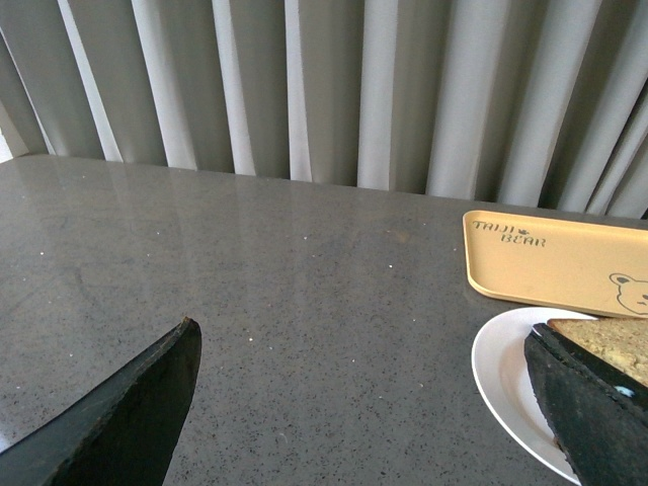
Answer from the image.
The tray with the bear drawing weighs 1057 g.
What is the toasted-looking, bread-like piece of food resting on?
The bread-like piece of food is on a white plate.
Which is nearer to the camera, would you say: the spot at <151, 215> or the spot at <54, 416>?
the spot at <54, 416>
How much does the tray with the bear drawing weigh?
The tray with the bear drawing weighs 1057 g.
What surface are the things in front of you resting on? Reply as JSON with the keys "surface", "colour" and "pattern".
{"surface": "tabletop", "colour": "dark grey", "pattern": "speckled"}
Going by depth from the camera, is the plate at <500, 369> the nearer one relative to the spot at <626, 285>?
yes
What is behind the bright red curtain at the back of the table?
The curtain is grey, not red; what's behind it can't be seen.
